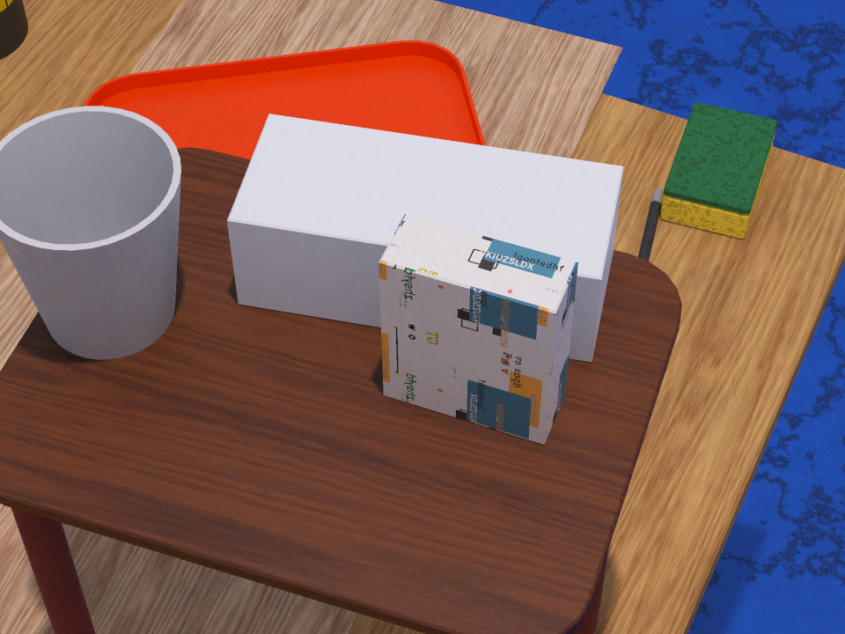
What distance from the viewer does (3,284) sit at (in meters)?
1.123

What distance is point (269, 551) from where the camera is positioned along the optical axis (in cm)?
65.4

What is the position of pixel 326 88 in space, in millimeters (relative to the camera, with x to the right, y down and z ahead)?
(-70, -165, 1237)

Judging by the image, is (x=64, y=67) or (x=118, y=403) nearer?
(x=118, y=403)

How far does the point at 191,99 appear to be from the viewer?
1.230 m

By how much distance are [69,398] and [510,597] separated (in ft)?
0.659

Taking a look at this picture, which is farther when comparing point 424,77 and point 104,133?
point 424,77

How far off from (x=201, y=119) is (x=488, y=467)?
0.603 metres

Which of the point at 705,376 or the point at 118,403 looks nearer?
the point at 118,403

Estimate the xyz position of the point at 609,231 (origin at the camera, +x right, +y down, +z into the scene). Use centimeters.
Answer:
(7.5, -3.4, 68.6)

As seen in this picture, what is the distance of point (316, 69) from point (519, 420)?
62.5 cm

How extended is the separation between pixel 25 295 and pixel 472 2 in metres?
1.525

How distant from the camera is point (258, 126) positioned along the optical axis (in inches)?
47.73

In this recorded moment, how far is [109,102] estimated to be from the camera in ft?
4.031

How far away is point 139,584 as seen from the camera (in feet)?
3.210

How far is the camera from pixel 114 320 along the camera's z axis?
0.690 meters

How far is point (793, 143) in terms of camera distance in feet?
7.687
